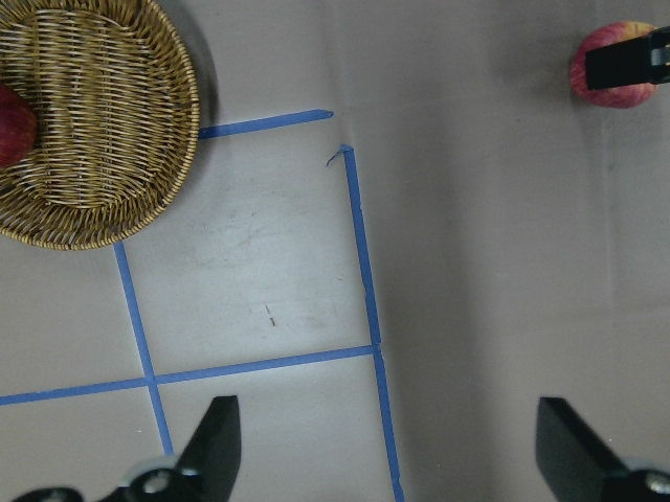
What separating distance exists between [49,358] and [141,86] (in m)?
0.30

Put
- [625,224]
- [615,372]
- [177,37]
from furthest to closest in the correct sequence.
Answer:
[615,372] > [625,224] > [177,37]

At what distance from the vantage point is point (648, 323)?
497mm

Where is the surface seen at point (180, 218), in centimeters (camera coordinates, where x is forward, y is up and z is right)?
(47.3, 3.1, -15.7)

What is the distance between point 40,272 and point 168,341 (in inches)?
5.61

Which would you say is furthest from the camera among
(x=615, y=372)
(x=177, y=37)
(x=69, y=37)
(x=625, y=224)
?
(x=615, y=372)

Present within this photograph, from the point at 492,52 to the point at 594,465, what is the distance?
40.6cm

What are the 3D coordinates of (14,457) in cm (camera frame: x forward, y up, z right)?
(53.6, -23.0, -36.4)

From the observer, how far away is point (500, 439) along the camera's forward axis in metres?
0.53

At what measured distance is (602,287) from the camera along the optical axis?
0.49 meters

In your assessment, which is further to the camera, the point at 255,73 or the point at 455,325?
the point at 455,325

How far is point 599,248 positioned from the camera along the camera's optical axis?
0.48m

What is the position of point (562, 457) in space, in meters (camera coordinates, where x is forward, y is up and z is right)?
(0.124, -0.053, 0.056)

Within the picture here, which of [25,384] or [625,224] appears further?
[25,384]

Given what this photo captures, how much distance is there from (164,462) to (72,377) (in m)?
0.13

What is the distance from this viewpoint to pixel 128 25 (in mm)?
426

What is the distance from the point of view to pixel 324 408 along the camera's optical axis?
0.52 m

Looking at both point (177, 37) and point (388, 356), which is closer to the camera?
point (177, 37)

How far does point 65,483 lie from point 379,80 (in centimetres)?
54.8

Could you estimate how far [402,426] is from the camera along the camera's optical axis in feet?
1.72

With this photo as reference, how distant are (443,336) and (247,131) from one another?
0.915 feet

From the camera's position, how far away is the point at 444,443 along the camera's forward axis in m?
0.53

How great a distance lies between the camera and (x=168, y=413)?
52.1 cm
